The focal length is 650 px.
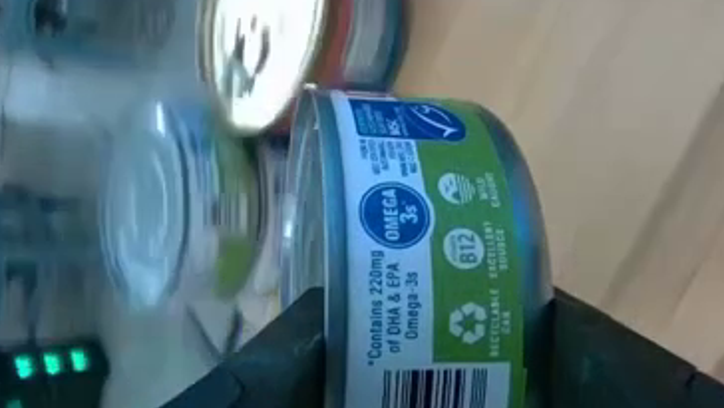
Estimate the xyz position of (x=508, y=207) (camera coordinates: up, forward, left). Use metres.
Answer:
(-0.001, 0.094, -0.021)

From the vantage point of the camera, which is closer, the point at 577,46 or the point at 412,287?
the point at 412,287

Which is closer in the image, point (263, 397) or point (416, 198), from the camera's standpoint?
point (263, 397)

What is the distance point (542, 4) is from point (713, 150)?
0.220 feet

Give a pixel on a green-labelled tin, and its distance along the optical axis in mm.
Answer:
(414,301), 87 mm

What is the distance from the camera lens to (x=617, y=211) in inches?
7.12

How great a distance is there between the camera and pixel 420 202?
0.091 meters

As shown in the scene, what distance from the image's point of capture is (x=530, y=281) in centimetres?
9.1

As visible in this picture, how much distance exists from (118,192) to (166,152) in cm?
4.7

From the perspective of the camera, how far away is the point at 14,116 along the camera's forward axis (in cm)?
401.8

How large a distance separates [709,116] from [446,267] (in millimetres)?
111

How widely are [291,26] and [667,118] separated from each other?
12.6 centimetres

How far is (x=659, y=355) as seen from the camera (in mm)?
79

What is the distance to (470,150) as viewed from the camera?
0.099 m

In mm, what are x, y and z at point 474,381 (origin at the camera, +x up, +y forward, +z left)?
(-24, 88, -15)

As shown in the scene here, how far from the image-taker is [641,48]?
0.574 ft

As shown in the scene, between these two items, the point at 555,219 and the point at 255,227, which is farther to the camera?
the point at 255,227

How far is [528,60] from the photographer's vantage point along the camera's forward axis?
0.663ft
